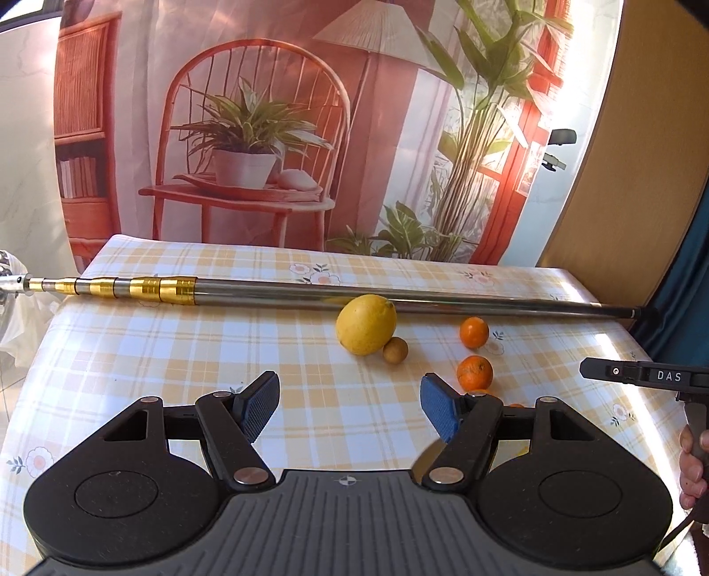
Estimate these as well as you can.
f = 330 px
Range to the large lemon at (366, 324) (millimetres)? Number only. 300
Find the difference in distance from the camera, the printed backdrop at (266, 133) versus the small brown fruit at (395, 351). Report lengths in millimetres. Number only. 301
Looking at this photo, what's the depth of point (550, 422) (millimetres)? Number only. 75
